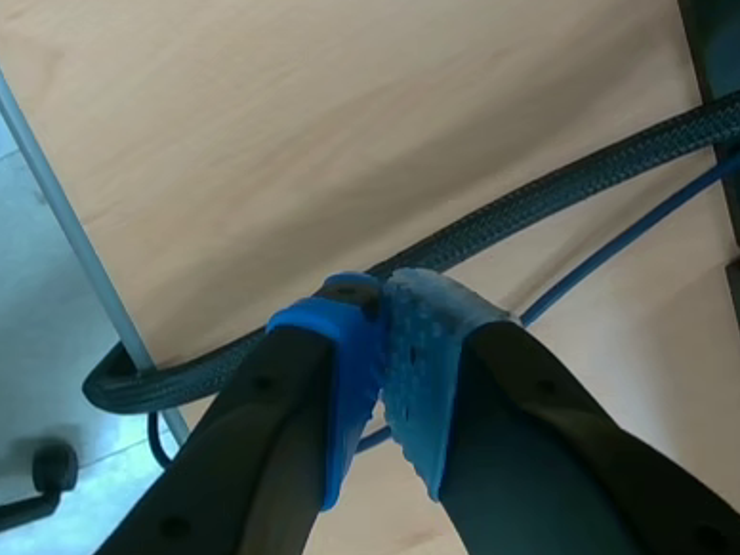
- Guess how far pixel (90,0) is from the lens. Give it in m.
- 0.253 m
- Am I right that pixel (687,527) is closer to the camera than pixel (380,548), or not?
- Yep
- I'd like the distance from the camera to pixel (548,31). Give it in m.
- 0.281 m
